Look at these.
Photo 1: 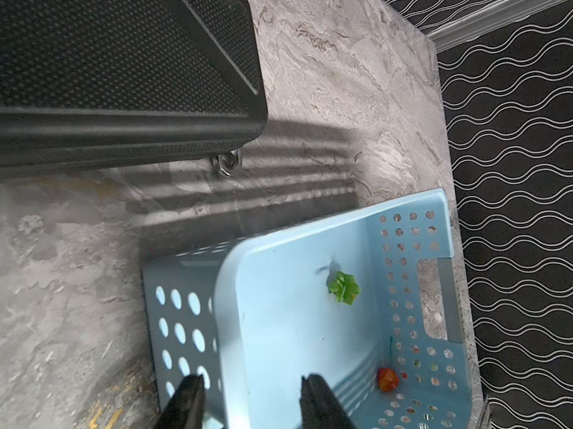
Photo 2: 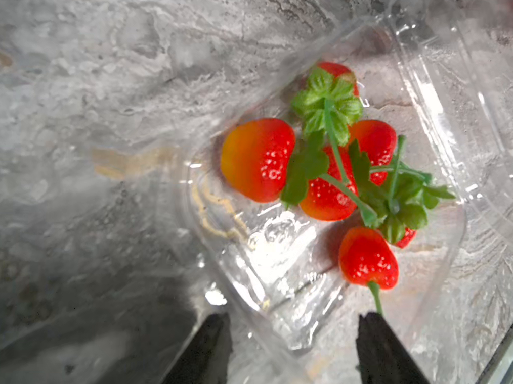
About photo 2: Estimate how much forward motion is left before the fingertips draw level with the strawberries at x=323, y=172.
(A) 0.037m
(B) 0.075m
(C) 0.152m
(A)
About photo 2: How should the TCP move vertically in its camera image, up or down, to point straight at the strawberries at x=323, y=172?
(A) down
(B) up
(B)
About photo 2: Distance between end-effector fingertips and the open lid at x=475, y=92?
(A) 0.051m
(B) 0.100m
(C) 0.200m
(C)
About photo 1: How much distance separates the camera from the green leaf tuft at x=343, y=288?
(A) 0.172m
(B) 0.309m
(B)
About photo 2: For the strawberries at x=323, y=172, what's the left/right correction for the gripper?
Right by 0.008m
